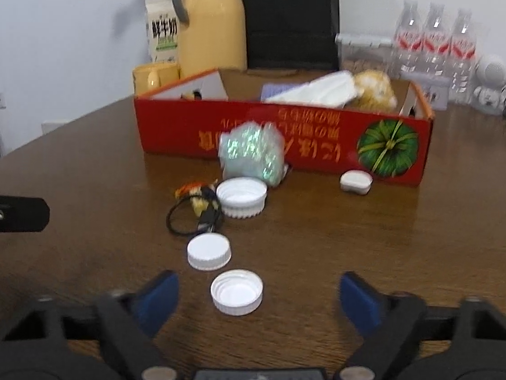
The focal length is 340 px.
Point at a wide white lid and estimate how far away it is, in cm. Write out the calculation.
Pixel: (242, 196)
Edges: (217, 197), (266, 197)
Span in pixels = 266 - 217 = 49 px
True span ~ 3.9 cm
Depth = focal length * true span / span in pixels = 340 * 3.9 / 49 = 27.1 cm
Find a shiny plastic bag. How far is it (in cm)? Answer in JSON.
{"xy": [253, 152], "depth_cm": 28.7}
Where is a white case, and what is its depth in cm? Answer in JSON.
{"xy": [357, 182], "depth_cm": 29.4}
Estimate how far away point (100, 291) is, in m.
0.198
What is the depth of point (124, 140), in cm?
45.2
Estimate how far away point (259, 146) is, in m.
0.288
